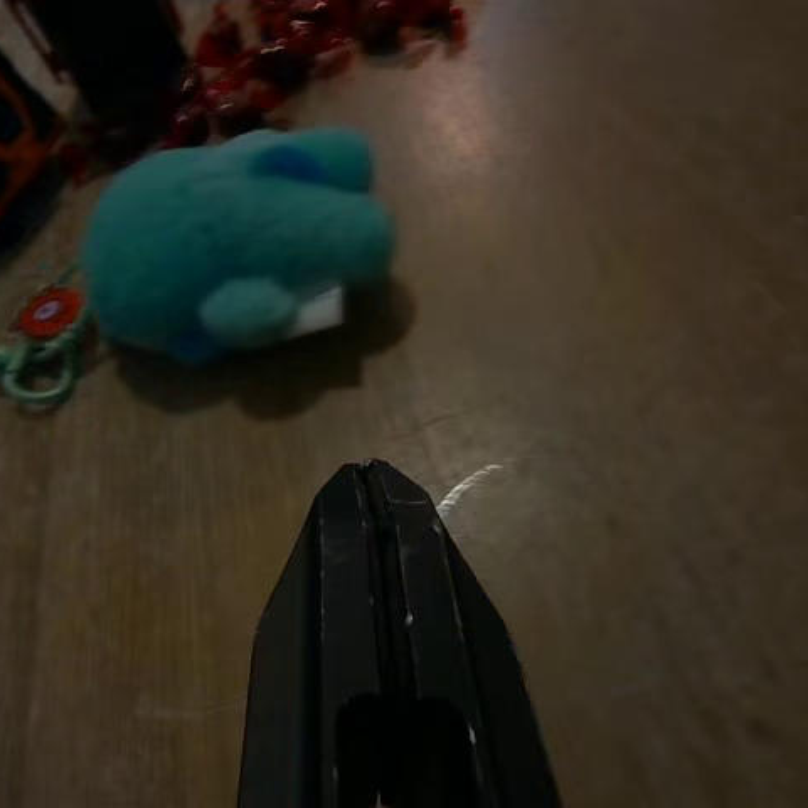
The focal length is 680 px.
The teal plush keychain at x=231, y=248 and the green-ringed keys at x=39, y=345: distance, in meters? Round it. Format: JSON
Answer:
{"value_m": 0.09}
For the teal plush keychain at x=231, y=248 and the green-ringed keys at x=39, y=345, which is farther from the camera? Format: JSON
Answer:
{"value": "green-ringed keys"}
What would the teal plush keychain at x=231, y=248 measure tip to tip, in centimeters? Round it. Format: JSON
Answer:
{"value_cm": 9}
